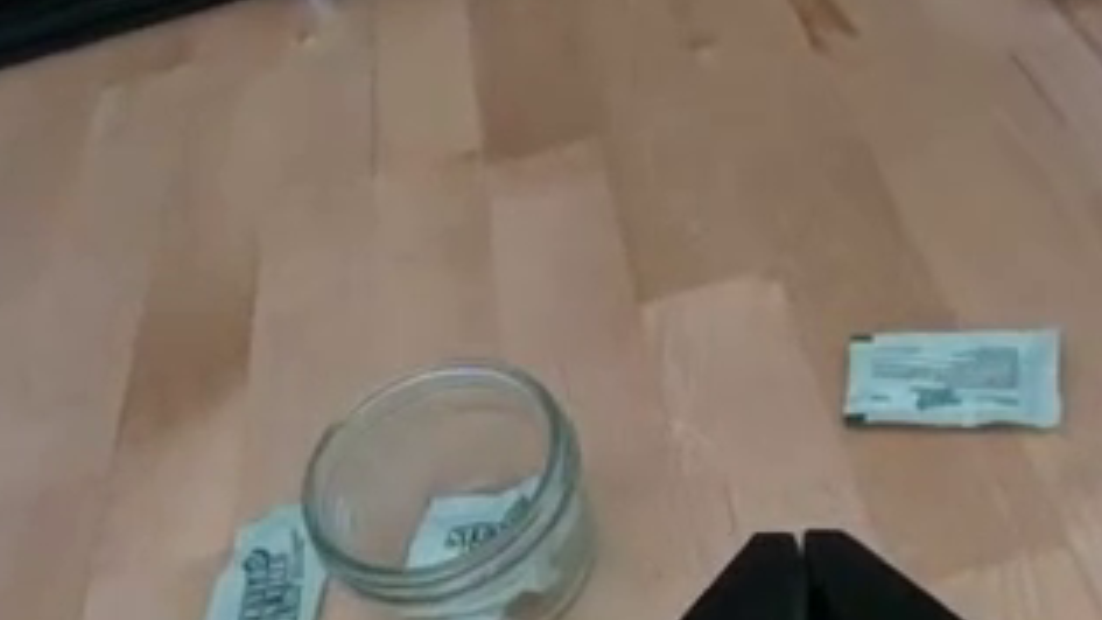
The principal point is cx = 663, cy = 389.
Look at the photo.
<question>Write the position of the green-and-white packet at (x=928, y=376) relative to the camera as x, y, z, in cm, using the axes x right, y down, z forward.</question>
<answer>(7.8, -0.4, 33.7)</answer>
